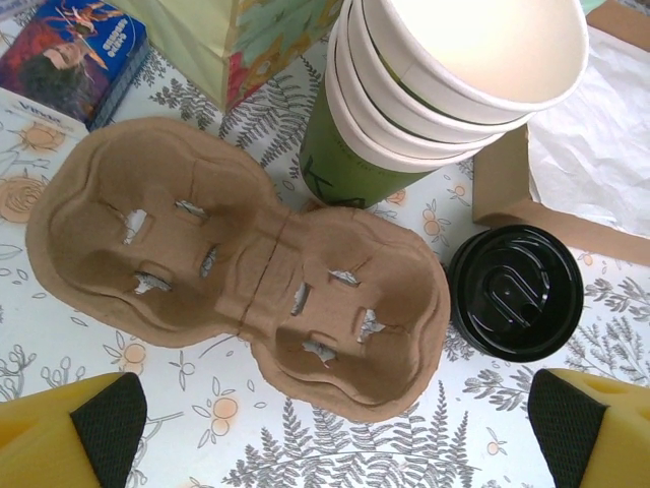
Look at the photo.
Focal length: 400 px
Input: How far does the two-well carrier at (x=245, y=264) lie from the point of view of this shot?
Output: 0.197 m
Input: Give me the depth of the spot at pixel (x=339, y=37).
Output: 0.156 m
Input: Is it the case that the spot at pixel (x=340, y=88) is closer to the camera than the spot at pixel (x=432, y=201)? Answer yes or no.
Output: Yes
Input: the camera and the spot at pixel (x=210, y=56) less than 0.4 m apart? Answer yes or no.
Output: Yes
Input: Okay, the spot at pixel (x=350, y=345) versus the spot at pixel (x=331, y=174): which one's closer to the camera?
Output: The spot at pixel (x=331, y=174)
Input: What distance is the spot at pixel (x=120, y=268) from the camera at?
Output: 0.217 m
